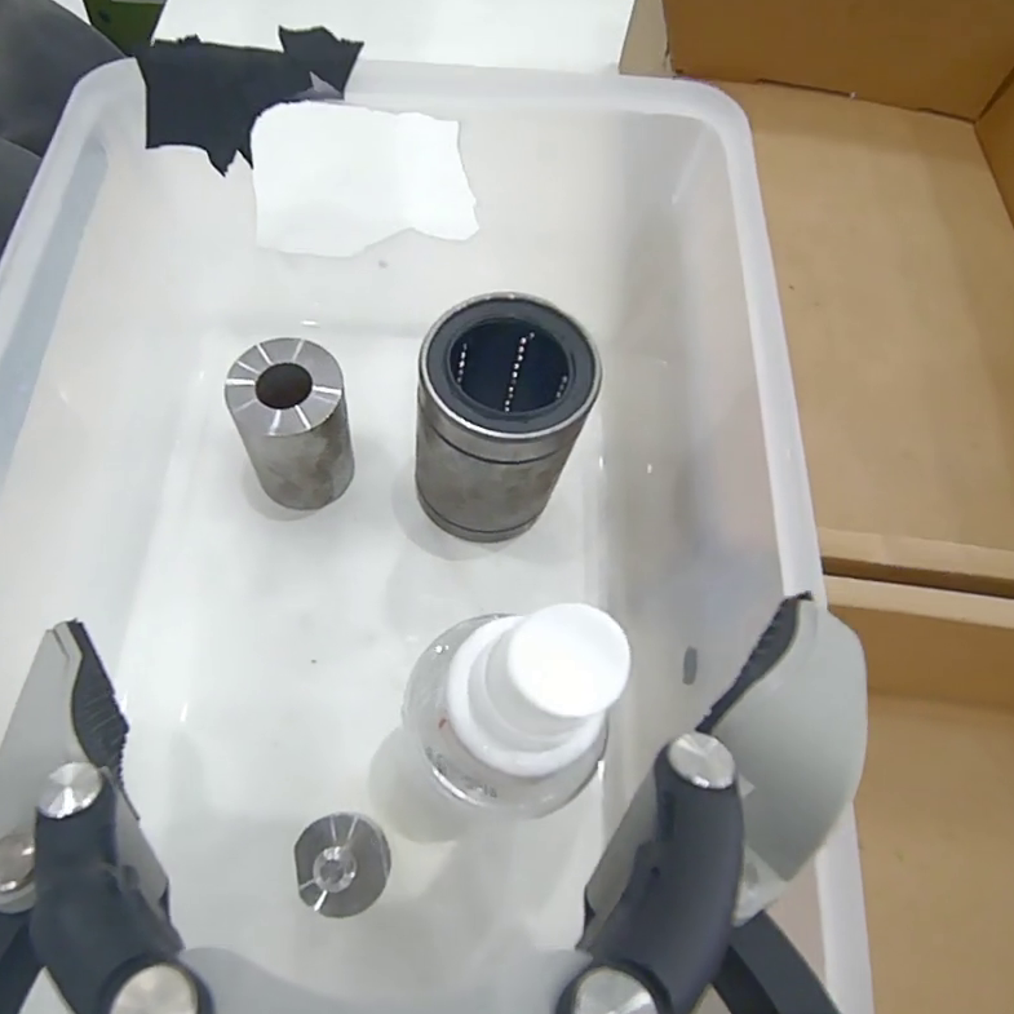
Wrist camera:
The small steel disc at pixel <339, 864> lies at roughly 0.156 m from the camera.
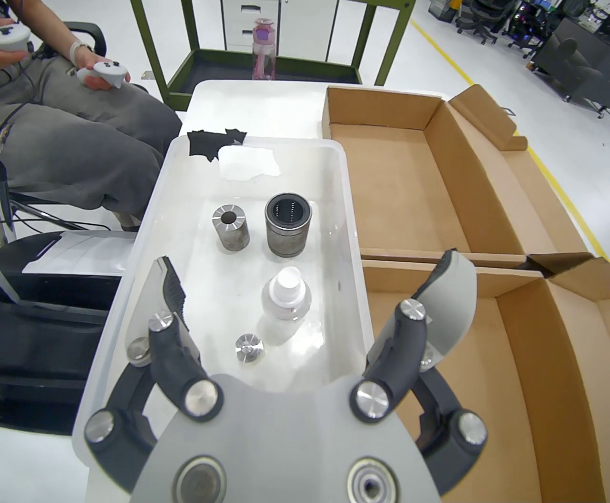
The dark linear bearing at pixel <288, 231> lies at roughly 0.240 m from the camera.
